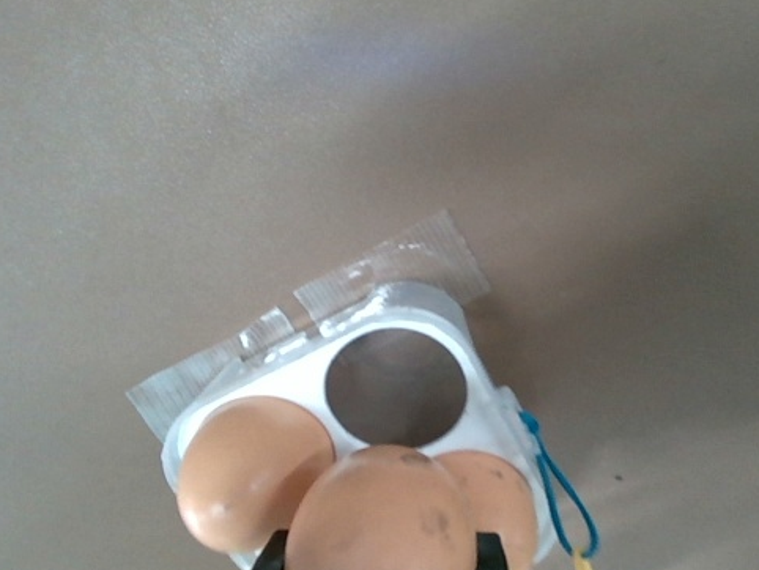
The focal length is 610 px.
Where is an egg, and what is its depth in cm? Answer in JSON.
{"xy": [381, 547], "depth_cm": 12.6}
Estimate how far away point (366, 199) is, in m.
0.19
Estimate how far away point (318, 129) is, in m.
0.18
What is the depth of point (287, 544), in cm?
13.8
